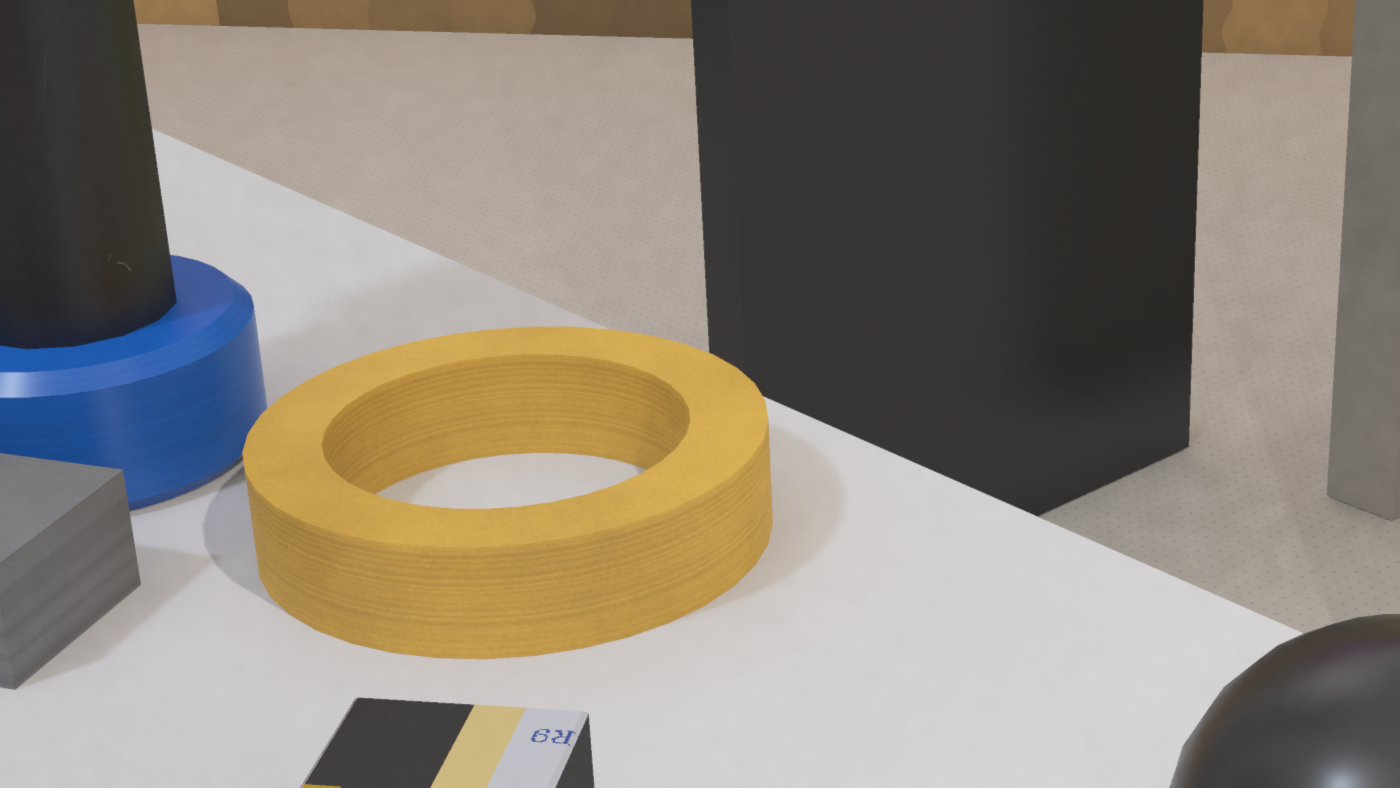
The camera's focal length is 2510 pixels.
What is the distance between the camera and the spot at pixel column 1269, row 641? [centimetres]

47.0 cm

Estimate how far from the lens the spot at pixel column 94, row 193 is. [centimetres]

53.1 cm

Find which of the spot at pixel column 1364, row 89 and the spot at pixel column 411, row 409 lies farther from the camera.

The spot at pixel column 1364, row 89

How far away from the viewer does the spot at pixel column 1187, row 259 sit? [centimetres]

247.5 cm

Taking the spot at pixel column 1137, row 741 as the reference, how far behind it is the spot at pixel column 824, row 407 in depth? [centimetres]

176.6 cm

